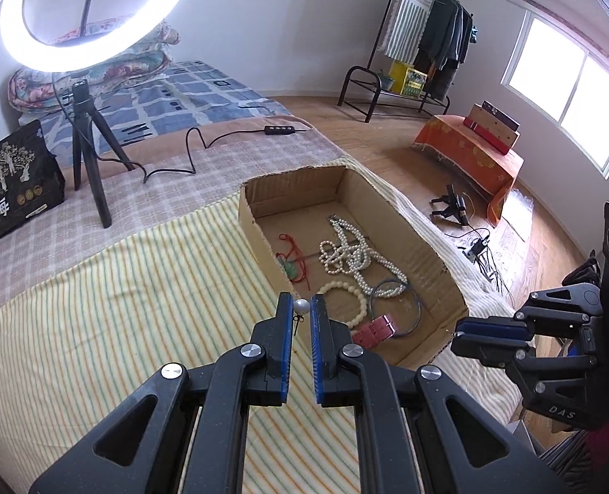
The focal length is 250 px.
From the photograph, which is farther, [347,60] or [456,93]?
[456,93]

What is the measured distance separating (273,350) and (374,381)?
3.5cm

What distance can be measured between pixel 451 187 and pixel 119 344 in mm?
1209

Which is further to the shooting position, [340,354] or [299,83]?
[299,83]

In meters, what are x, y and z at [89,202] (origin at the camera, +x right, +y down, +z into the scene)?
(-0.328, -0.064, 0.282)

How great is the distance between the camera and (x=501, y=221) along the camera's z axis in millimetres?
1245

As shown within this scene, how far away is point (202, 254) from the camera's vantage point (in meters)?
0.276

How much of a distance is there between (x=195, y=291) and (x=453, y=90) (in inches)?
124.29

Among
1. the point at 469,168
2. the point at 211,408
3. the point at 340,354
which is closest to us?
the point at 211,408

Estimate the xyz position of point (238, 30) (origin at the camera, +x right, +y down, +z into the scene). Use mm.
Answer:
(-398, -1308, 1084)

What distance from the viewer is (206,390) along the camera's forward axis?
6.5 centimetres

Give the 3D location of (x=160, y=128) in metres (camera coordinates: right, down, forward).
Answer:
(-0.336, -0.276, 0.478)

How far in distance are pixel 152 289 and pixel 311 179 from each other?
240mm

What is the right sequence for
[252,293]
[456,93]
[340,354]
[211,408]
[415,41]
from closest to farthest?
1. [211,408]
2. [340,354]
3. [252,293]
4. [415,41]
5. [456,93]

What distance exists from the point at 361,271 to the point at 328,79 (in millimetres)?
2031

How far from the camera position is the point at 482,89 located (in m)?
1.830

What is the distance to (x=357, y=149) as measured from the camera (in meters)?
1.303

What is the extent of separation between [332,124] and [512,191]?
1734mm

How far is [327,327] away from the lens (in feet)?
0.303

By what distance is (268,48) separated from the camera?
1.298m

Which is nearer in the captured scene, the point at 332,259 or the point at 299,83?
the point at 332,259

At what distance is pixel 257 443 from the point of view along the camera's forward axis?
0.545 feet

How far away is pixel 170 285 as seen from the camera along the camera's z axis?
243 millimetres
